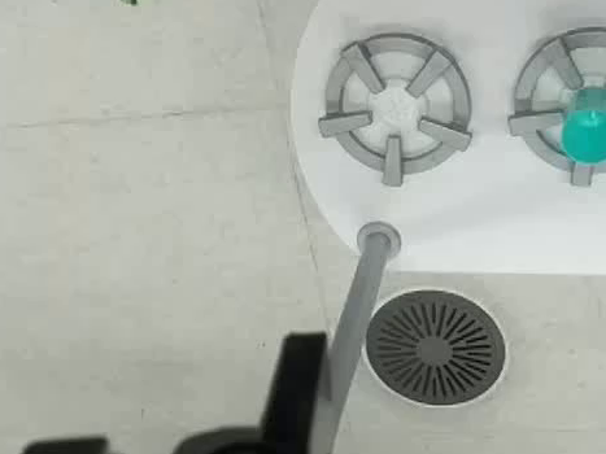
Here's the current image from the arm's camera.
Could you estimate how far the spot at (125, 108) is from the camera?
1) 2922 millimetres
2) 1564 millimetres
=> 2)
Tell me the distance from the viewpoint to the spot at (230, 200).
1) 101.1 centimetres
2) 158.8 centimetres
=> 2)
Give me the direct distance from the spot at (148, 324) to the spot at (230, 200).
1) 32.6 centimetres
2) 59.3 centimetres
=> 1)
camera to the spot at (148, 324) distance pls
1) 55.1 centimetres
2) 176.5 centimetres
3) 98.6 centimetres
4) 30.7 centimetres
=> 2)
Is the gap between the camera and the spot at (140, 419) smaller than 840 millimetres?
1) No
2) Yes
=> 1)
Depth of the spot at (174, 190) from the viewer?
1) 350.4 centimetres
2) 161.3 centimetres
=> 2)
